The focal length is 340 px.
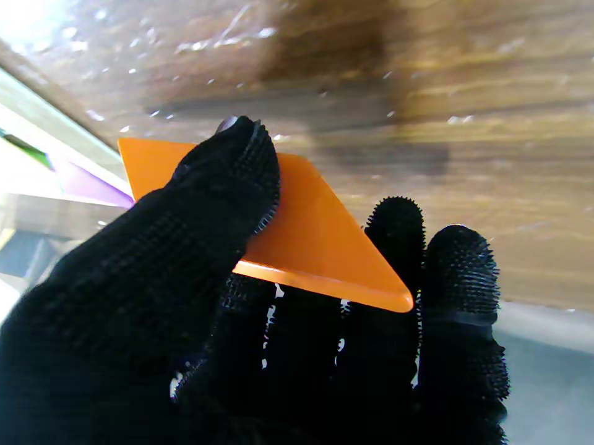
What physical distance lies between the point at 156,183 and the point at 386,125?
2.73 inches

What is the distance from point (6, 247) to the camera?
65.3 centimetres

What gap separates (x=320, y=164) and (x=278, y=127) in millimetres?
25

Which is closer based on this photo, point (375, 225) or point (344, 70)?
point (344, 70)

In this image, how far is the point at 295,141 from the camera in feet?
0.375

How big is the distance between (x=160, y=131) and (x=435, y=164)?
9.9cm

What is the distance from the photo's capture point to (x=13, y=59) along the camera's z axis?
103mm

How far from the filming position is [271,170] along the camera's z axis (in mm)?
83

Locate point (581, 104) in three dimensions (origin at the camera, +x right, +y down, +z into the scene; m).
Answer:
(0.060, -0.025, 0.075)

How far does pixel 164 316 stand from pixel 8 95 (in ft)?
0.374

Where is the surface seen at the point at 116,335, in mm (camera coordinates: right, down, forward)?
(-28, 17, 49)

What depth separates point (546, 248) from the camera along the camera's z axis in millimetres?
159

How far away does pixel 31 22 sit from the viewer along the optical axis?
0.283 feet

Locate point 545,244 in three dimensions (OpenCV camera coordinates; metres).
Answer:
(0.110, 0.010, 0.154)

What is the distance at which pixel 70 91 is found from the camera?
11.5 centimetres

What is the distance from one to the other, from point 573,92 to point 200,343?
0.089 meters

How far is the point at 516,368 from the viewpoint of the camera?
33.8 centimetres

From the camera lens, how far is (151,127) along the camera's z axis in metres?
0.126

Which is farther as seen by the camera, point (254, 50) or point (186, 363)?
point (254, 50)

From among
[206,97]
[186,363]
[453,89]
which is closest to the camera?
[186,363]

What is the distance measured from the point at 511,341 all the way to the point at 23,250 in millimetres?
814

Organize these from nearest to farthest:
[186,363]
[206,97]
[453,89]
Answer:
1. [186,363]
2. [453,89]
3. [206,97]
